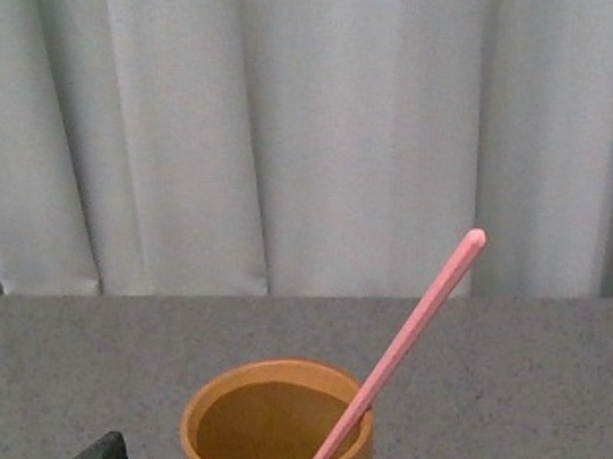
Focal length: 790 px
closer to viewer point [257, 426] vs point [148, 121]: point [257, 426]
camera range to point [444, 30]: 545 mm
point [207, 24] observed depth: 549 mm
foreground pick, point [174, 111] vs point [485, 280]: point [174, 111]
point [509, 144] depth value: 613 mm
